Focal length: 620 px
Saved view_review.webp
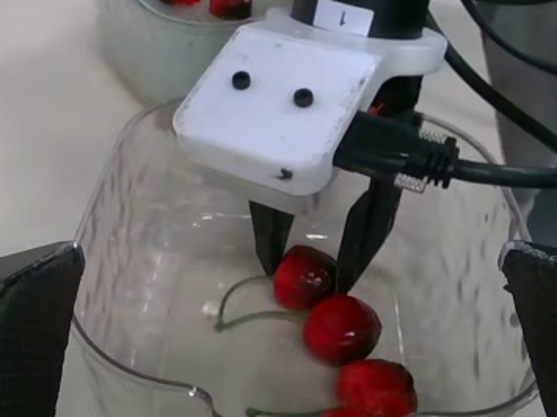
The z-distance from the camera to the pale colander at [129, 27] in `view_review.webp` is 351 millimetres.
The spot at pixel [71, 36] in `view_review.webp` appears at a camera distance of 438 millimetres.
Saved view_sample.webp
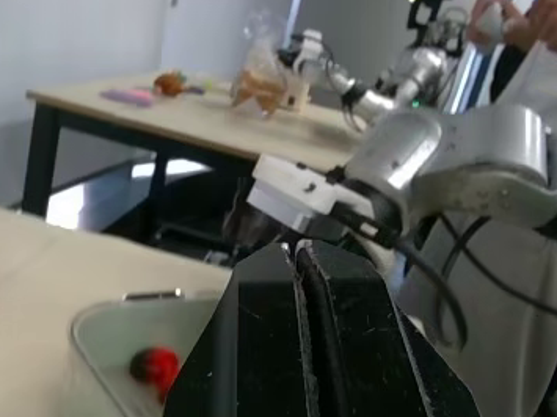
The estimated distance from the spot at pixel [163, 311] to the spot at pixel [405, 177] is 174 millimetres.
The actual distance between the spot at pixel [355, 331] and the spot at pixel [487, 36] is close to 1082 millimetres.
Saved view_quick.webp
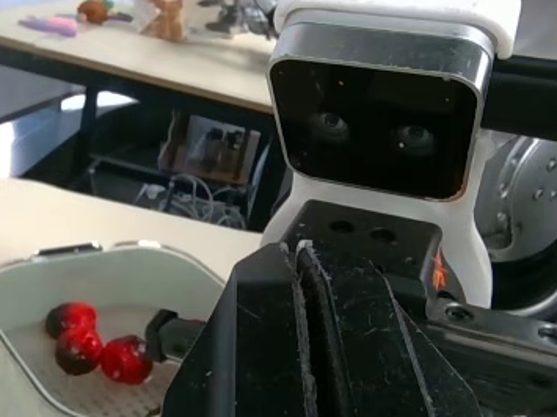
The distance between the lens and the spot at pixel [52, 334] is 368 millimetres.
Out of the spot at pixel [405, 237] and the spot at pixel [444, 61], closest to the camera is the spot at pixel [444, 61].
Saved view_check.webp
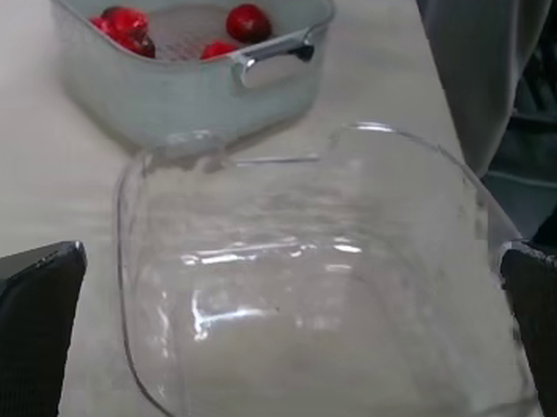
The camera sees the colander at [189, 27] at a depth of 448 millimetres.
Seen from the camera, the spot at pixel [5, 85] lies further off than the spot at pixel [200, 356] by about 141 millimetres.
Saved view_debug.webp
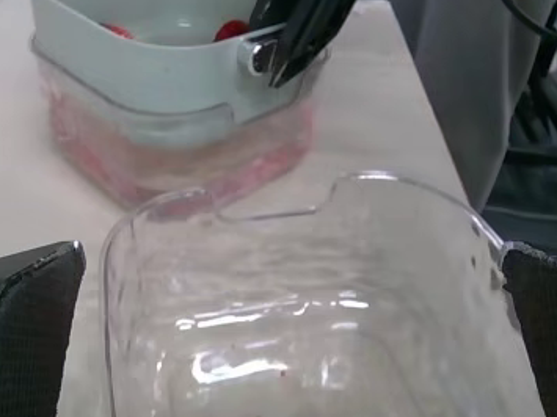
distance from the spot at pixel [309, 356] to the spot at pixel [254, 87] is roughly 141 millimetres
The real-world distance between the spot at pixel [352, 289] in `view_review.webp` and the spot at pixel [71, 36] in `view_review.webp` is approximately 287 millimetres.
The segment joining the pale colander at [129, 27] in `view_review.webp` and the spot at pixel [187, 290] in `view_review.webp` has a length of 165 millimetres.
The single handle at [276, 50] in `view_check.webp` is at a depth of 364 millimetres.
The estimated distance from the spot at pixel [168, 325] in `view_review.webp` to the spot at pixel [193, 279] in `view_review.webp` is 28 millimetres.
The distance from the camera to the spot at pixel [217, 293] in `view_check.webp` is 299 millimetres.
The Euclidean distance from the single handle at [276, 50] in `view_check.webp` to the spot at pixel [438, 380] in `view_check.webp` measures 203 millimetres.
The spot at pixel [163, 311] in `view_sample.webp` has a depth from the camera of 398 millimetres.
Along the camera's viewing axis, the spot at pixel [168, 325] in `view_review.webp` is 264 millimetres out.
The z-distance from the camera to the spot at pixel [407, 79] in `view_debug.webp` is 523 millimetres.
